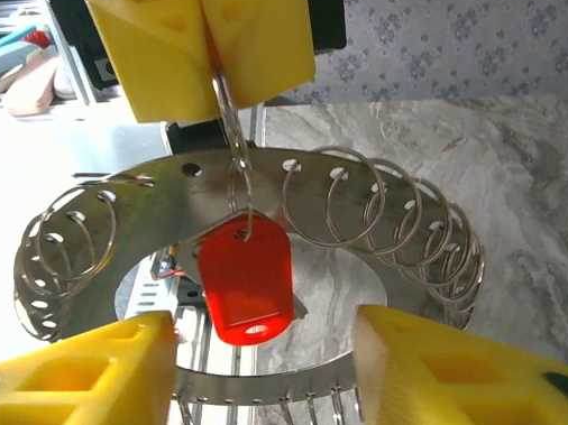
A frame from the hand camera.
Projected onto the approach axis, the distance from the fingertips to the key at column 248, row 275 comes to 0.033 m.
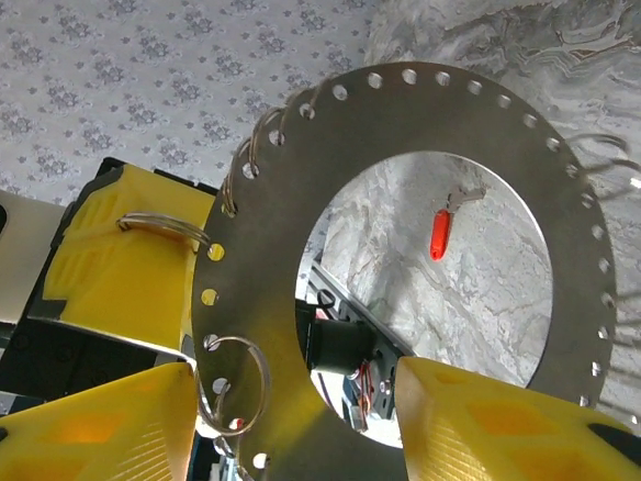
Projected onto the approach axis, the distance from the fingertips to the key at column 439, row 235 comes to 0.287 m.
